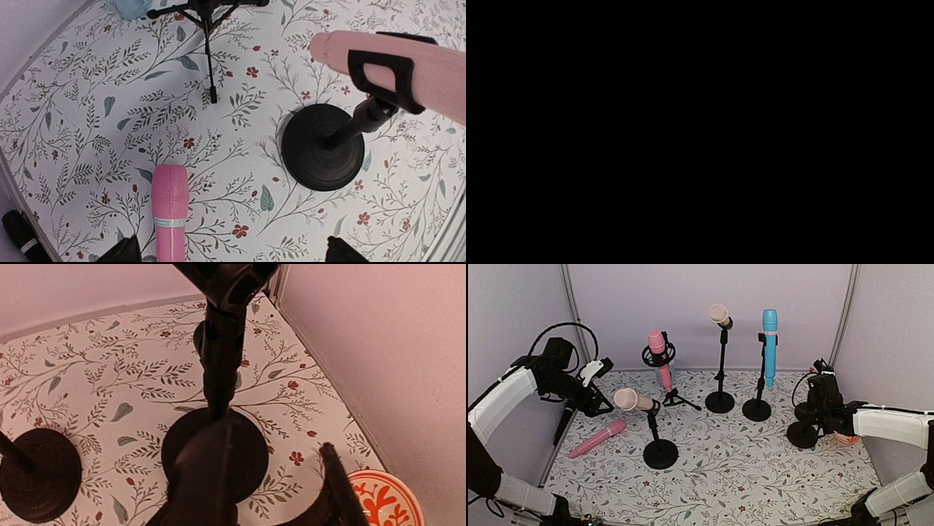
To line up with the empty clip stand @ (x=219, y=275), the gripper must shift left.
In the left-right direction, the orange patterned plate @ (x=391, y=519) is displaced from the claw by 0.146 m to the right.
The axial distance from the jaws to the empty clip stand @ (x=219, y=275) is 0.044 m.
